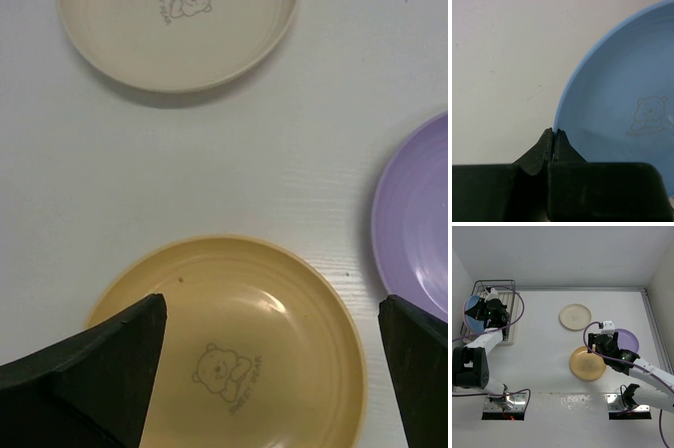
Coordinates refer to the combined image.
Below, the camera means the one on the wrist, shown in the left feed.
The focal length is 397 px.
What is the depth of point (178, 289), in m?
0.29
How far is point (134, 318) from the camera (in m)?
0.12
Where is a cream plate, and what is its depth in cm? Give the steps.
Position in the image: (175, 29)
Edge pixels: (76, 46), (273, 46)
Span in the image = 273 - 76 = 197 px
Physical span ≈ 15.7 cm
Depth = focal length · physical span / span in the image = 397 · 15.7 / 197 = 31.6 cm
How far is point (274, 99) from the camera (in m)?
0.32
